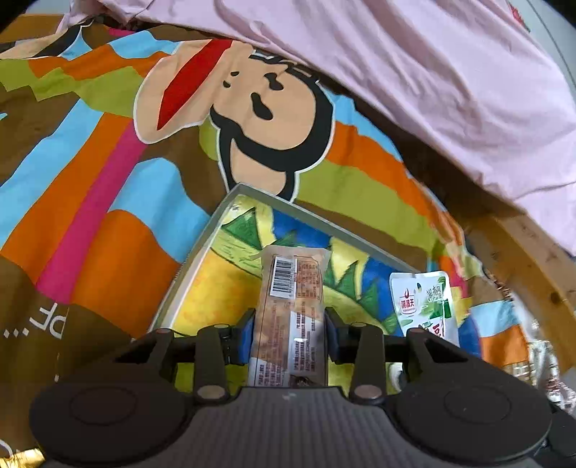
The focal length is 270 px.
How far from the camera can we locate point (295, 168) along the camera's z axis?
336 mm

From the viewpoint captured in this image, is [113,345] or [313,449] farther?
[113,345]

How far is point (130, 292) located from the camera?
6.04 inches

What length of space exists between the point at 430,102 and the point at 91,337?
0.603 metres

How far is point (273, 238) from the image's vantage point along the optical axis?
0.287 metres

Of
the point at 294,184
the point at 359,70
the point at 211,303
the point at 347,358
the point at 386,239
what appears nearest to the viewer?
the point at 347,358

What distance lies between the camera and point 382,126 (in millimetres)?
489

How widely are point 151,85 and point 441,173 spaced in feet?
2.557

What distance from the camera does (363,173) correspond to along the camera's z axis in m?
0.373

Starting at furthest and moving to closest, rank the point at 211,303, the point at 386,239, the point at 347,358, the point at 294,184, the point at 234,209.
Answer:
the point at 386,239 > the point at 294,184 > the point at 234,209 > the point at 211,303 > the point at 347,358

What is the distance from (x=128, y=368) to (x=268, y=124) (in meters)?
0.336

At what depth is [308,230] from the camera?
0.990ft

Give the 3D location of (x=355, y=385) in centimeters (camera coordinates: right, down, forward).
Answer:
(1.7, 3.6, 6.3)

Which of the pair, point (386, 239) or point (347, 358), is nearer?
point (347, 358)

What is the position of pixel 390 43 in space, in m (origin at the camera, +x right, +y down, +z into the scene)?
(0.199, -0.410, 0.384)

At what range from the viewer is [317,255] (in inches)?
6.48

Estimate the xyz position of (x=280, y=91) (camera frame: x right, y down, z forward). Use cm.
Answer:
(-1.5, -24.1, 35.5)

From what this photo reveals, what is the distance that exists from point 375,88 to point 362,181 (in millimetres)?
218

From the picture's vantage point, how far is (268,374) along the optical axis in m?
0.109

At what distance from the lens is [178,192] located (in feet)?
0.705

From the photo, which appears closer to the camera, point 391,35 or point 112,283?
point 112,283

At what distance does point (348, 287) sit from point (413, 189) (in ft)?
0.896

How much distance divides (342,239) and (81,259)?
0.876ft
